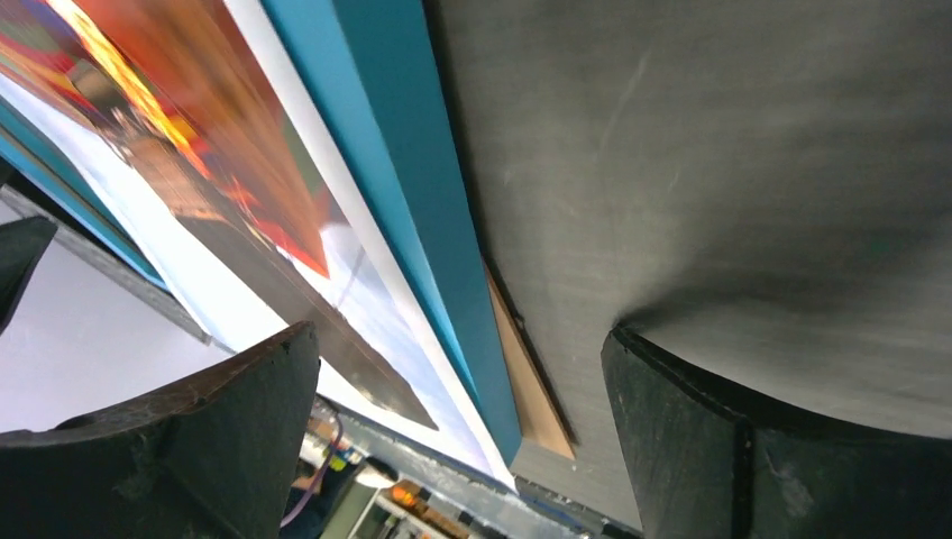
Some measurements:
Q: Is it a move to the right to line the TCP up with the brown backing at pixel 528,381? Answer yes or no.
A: yes
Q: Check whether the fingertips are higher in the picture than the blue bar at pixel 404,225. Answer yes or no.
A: No.
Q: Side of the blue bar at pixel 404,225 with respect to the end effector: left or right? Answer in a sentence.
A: For alignment with the blue bar at pixel 404,225, the direction of travel is left.
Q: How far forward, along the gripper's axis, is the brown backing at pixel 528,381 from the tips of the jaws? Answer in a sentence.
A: The forward distance from the fingertips along the gripper's pointing direction to the brown backing at pixel 528,381 is 14 millimeters.
